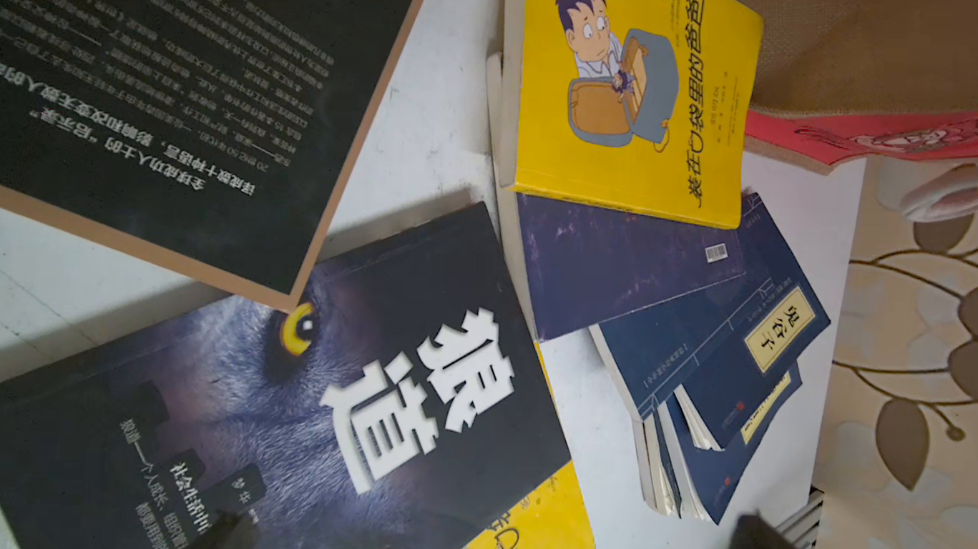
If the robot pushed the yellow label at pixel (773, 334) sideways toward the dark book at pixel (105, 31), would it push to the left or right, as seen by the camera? left
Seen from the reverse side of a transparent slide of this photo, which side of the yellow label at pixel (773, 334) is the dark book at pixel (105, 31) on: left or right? right
